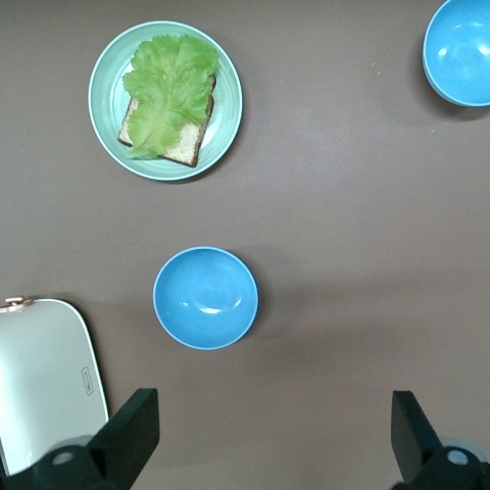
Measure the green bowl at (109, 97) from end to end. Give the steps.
Actual size ~ 20.3 cm
Edge pixels: (165, 21), (165, 180)
Size in the image = 180 - 21 = 159 px
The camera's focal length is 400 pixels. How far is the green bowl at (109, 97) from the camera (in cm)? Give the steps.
Distance = focal length * actual size / size in the image = 400 * 20.3 / 159 = 51.1 cm
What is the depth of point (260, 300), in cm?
55.8
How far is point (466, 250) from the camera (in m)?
0.54
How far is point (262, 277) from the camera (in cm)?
55.4
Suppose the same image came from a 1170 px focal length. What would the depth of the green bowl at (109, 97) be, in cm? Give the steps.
Distance = focal length * actual size / size in the image = 1170 * 20.3 / 159 = 149.4 cm
